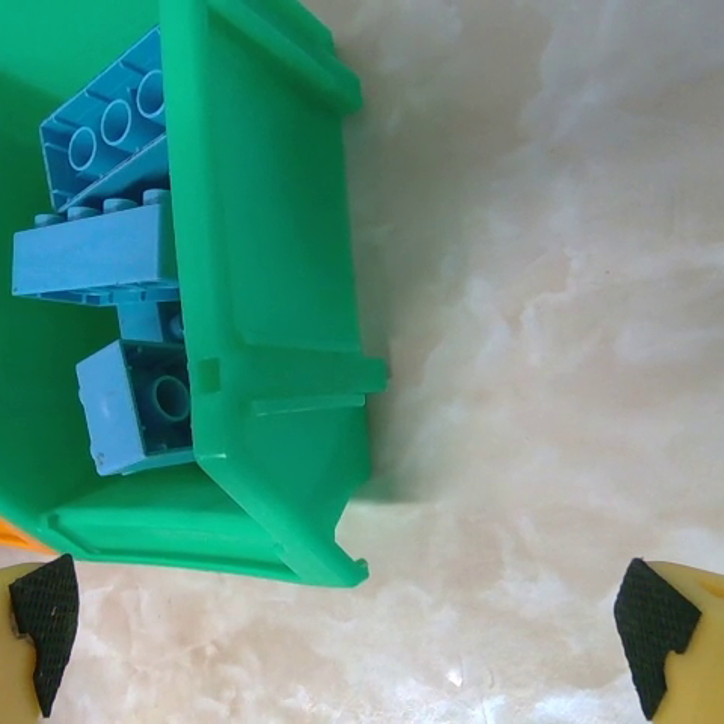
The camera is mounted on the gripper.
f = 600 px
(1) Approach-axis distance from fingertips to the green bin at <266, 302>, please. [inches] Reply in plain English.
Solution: The axial distance from the jaws to the green bin at <266, 302> is 2.3in.
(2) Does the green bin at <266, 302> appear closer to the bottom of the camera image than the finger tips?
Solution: No.
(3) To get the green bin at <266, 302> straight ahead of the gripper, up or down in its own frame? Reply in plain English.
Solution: To aim directly at the green bin at <266, 302>, the end effector must shift, in its own frame, up.
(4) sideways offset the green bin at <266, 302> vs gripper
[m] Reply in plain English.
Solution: The side-to-side move that centers the gripper on the green bin at <266, 302> is 0.017m to the left.
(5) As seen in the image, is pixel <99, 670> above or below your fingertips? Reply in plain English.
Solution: In the image, pixel <99, 670> is below the fingertips.
